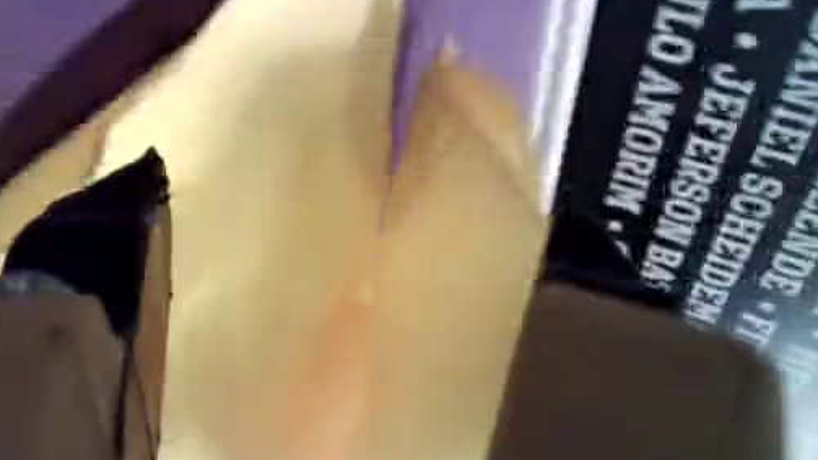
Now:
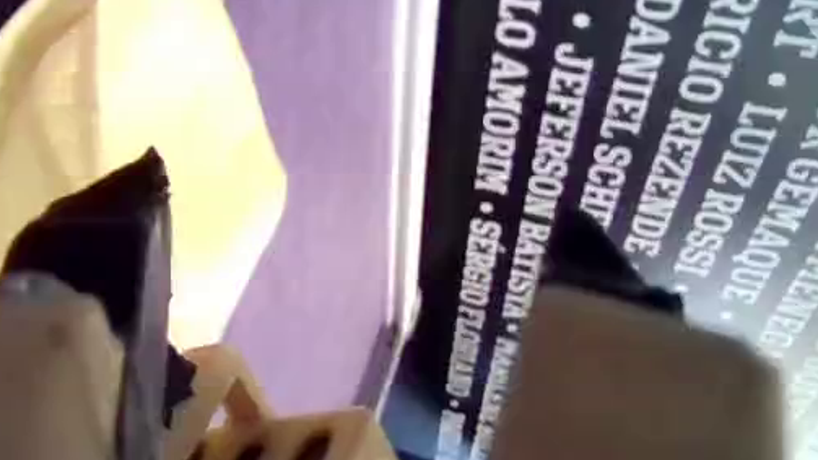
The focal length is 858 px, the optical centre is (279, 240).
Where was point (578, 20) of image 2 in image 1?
[742, 40]
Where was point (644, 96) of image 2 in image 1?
[807, 127]
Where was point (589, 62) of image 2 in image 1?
[749, 85]
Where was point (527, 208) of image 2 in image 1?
[659, 231]
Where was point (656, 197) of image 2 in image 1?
[805, 235]
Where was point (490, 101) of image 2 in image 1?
[633, 116]
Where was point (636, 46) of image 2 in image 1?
[805, 73]
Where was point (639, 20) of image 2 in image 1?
[812, 45]
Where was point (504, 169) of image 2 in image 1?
[640, 188]
